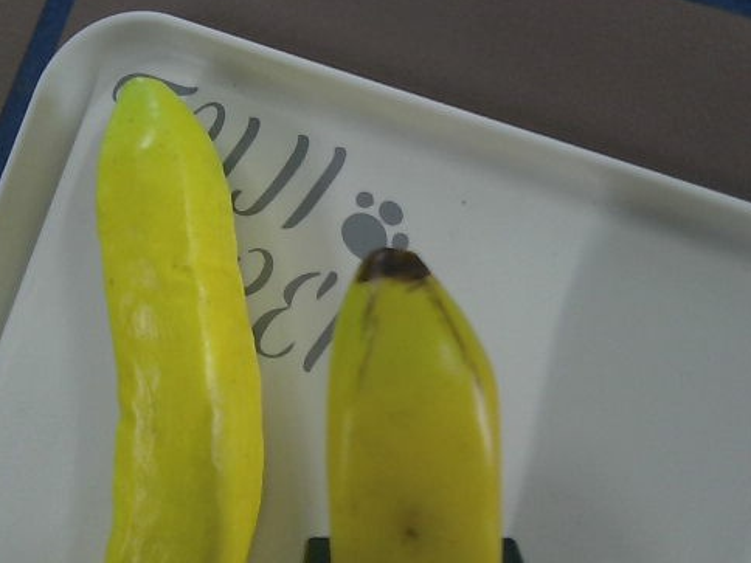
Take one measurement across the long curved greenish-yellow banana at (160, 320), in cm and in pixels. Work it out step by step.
Actual span ≈ 3.6 cm
Endpoints: (110, 322), (247, 318)
Span in the image = √((247 - 110)² + (322 - 318)²) = 137 px
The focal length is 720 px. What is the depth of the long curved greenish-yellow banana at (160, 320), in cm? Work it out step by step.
Depth = focal length · actual span / span in the image = 720 · 3.6 / 137 = 18.9 cm
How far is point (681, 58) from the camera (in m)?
0.20
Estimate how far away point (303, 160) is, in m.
0.21
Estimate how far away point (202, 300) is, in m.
0.19
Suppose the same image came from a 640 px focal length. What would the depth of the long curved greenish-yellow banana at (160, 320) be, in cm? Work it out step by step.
Depth = focal length · actual span / span in the image = 640 · 3.6 / 137 = 16.8 cm
